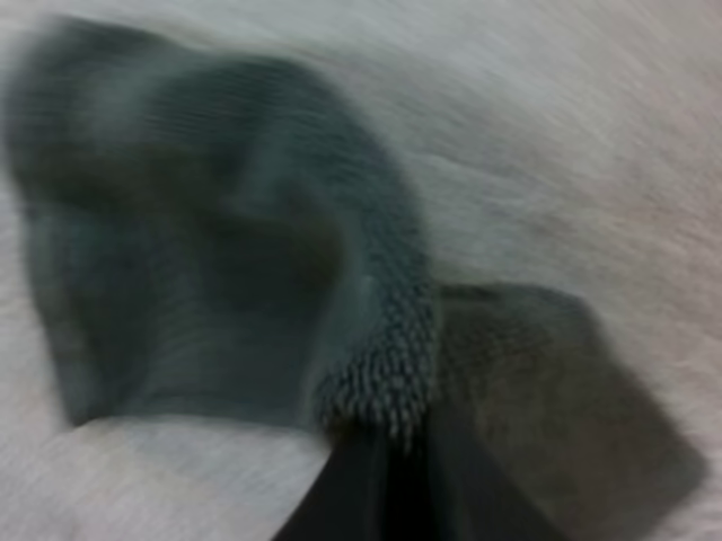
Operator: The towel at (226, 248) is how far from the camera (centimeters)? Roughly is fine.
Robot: 26 centimeters
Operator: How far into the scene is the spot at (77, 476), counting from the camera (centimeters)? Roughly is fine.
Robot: 30 centimeters
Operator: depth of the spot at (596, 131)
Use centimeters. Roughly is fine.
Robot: 24 centimeters
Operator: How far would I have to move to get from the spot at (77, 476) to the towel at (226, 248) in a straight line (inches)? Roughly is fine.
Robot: 5 inches
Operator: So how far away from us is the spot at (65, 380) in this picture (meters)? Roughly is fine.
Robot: 0.29 meters
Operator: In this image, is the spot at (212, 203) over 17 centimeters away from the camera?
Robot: yes
